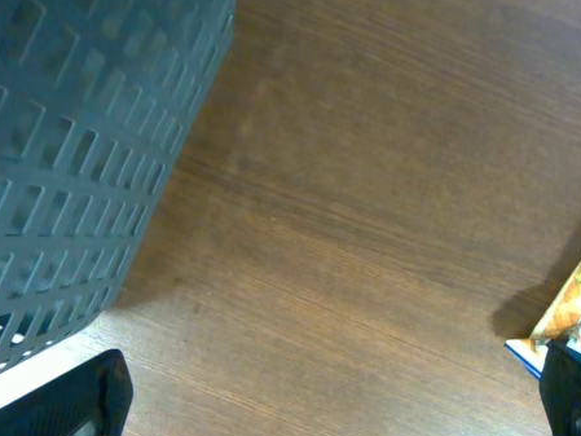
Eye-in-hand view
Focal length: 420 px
**Question:** Please tell me the depth of the spot at [575, 208] as seen from the camera.
(A) 3.6 in
(B) 5.7 in
(C) 9.0 in
(D) 14.2 in
**Answer:** D

**Question:** Is the spot at [23, 321] less than 20 in out from the lens?
(A) No
(B) Yes
**Answer:** B

**Question:** How far off is the spot at [48, 285] from whoever took this picture?
(A) 22.3 in
(B) 10.6 in
**Answer:** B

**Question:** How much farther into the scene does the spot at [12, 274] lie than the spot at [572, 395]?
(A) 3.9 in
(B) 6.0 in
(C) 9.4 in
(D) 14.7 in
**Answer:** B

**Question:** Could you estimate how far the spot at [572, 164] is from the camera?
(A) 14.3 in
(B) 26.4 in
**Answer:** A

**Question:** Where along the depth axis is the spot at [418, 243], counting from the camera?
(A) 21.8 in
(B) 14.8 in
**Answer:** B

**Question:** Kindly provide the distance between the spot at [23, 321] and the spot at [572, 164].
(A) 2.5 in
(B) 9.1 in
(C) 17.5 in
(D) 4.7 in
**Answer:** C

**Question:** Could you work out the distance between the spot at [418, 243] and the spot at [48, 285]?
(A) 22.7 in
(B) 11.2 in
**Answer:** B

